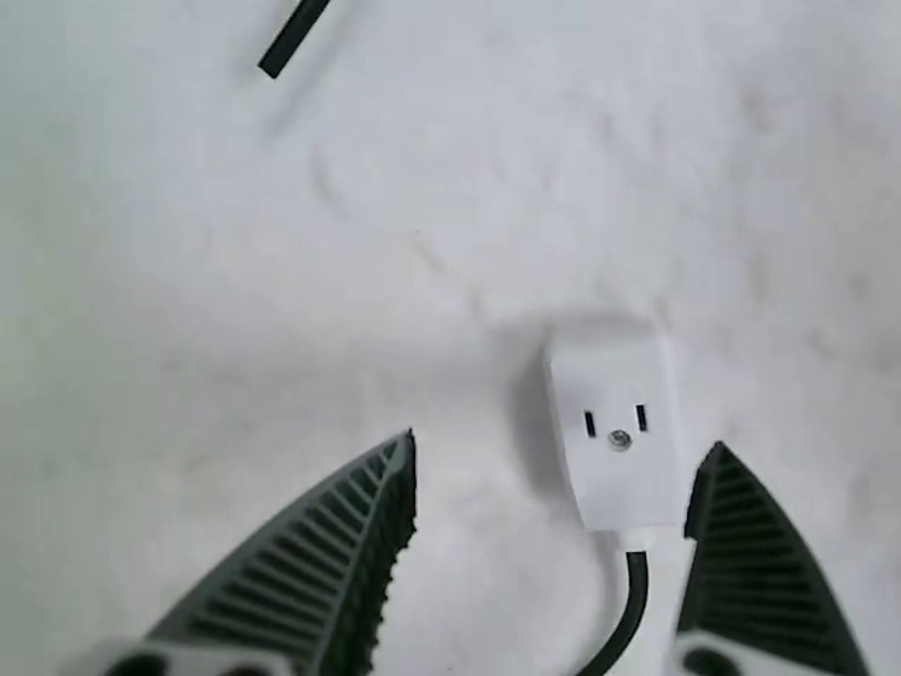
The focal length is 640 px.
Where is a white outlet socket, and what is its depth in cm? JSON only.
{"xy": [614, 423], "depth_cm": 15.3}
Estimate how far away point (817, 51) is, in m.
0.134
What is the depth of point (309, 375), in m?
0.162
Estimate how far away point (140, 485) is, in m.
0.174
